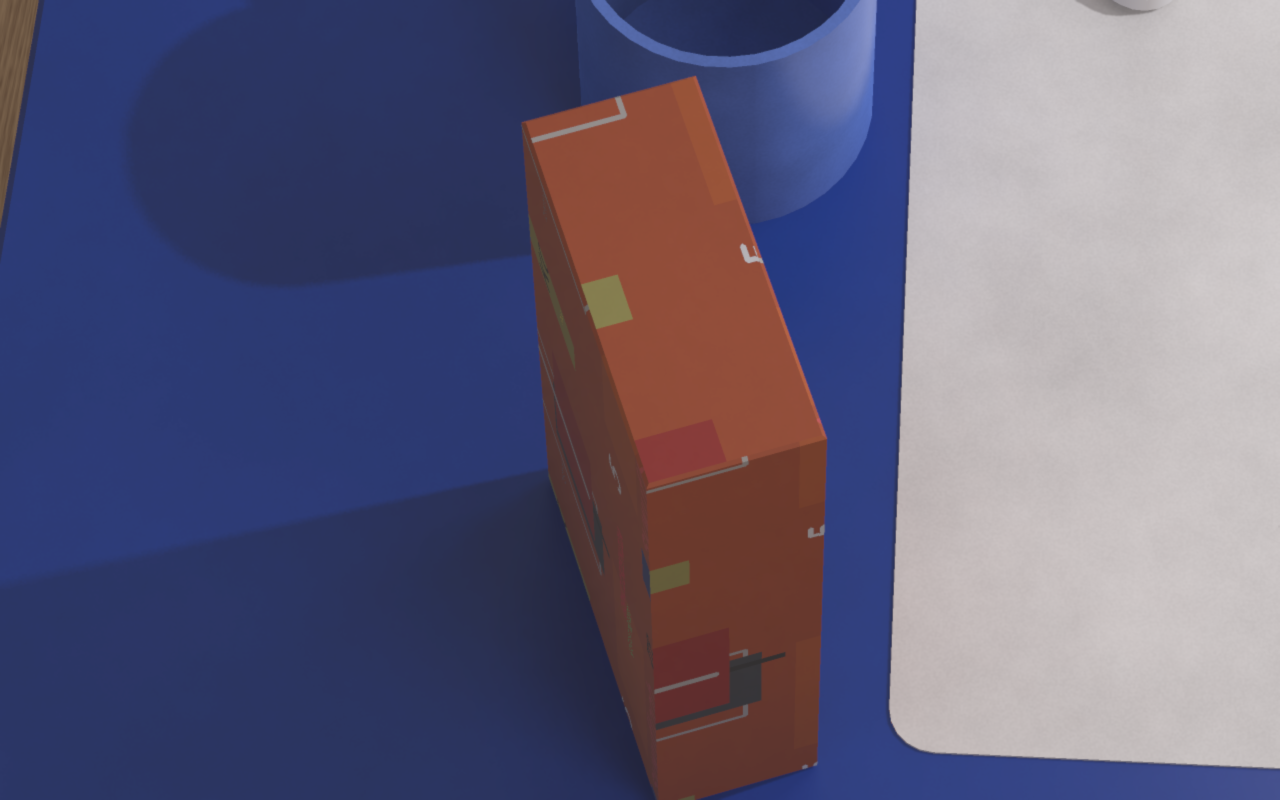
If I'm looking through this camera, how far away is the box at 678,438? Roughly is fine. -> approximately 1.1 m
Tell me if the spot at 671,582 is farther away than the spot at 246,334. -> nope
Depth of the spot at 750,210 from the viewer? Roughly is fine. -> approximately 1.3 m
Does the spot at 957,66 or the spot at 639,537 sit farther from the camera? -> the spot at 957,66
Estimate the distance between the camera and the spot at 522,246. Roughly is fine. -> approximately 1.3 m
